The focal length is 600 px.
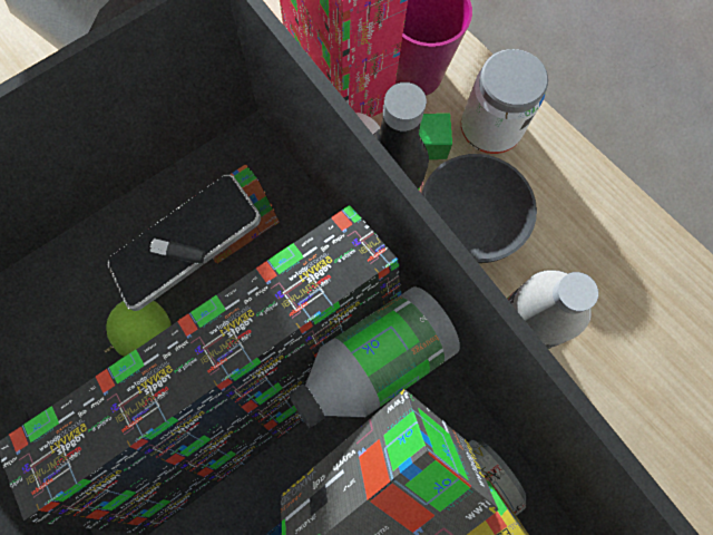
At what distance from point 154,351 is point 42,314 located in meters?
0.268

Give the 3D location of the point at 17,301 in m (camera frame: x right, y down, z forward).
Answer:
(-0.360, 0.036, 0.617)

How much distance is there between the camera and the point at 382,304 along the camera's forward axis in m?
0.479

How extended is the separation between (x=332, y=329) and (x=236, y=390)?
0.084 m

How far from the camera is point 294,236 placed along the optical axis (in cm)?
64.4

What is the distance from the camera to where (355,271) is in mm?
432

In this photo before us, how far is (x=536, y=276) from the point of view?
1.685 ft

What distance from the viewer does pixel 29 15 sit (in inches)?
20.22

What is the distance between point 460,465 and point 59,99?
1.380 ft

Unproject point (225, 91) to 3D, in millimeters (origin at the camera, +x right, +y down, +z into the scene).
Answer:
(-137, -183, 616)

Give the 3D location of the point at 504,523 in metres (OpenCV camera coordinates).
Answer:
(0.101, 0.176, 0.415)

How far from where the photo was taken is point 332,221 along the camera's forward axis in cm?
45.3

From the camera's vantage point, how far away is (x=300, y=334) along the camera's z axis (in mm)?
426

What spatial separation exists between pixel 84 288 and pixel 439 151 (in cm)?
41.0

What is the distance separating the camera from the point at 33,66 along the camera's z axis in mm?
449

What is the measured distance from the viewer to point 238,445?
1.697 ft

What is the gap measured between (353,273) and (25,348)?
392 mm

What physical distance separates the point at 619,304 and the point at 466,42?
0.350 metres
